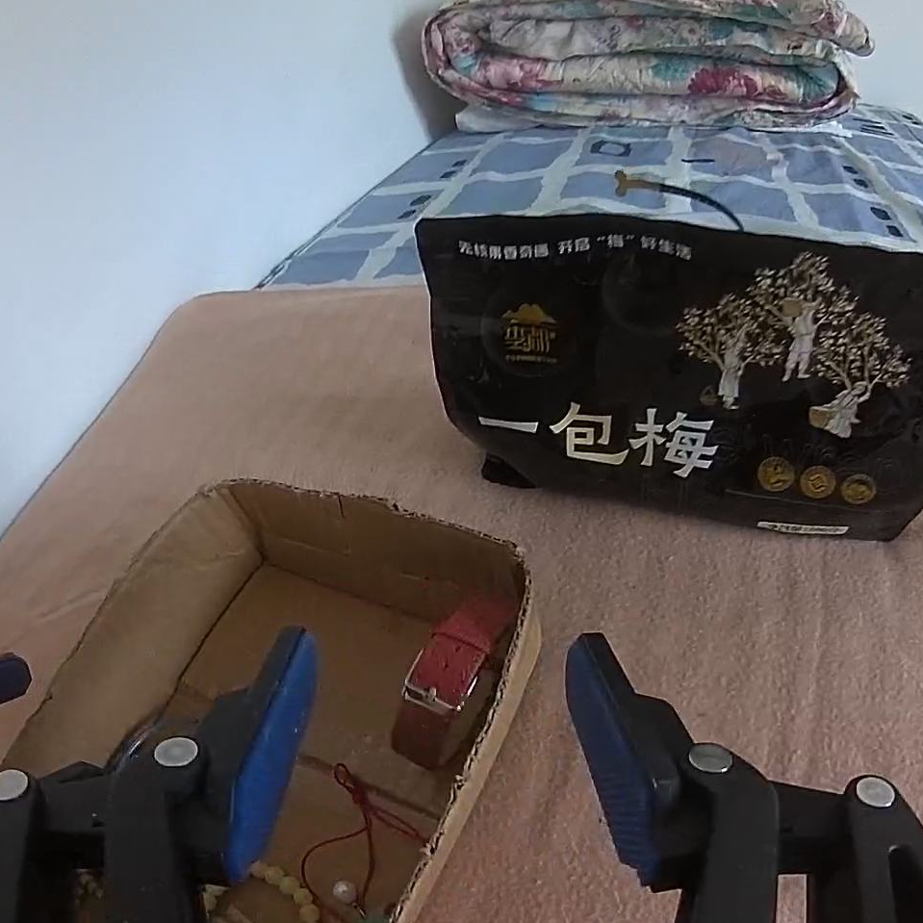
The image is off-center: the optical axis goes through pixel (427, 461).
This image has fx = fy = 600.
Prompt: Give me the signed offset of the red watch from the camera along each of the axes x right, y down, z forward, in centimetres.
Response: 0.3, 6.0, 17.8

